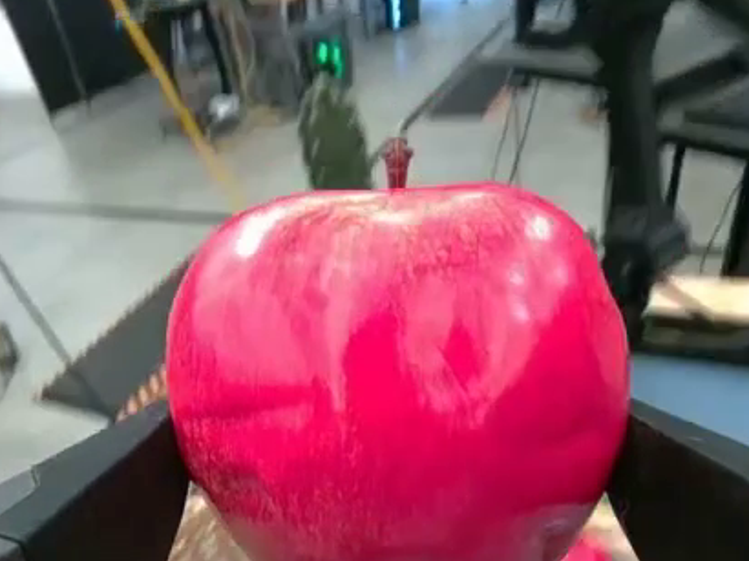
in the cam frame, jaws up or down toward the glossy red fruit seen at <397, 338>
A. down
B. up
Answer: B
